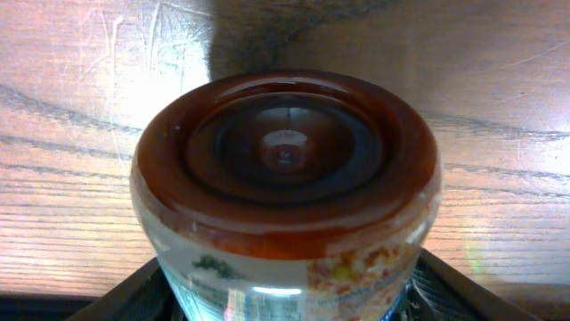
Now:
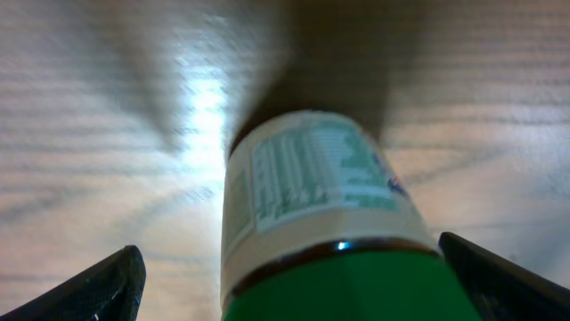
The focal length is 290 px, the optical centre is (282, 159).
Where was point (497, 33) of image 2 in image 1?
out of view
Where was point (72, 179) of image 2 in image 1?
out of view
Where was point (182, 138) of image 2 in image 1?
out of view
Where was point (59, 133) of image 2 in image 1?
out of view
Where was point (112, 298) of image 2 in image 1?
on the gripper
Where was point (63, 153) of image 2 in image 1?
out of view
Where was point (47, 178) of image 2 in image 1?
out of view
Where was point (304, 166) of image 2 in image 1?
out of view
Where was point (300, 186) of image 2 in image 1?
out of view
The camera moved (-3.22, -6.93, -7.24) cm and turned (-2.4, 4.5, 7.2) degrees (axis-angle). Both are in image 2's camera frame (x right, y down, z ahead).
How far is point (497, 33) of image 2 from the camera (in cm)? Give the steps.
In image 1: out of view, so can't triangulate
Depth by eye ≈ 10.0 cm
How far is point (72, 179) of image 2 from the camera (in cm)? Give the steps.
In image 1: out of view, so can't triangulate
Depth by eye ≈ 12.0 cm
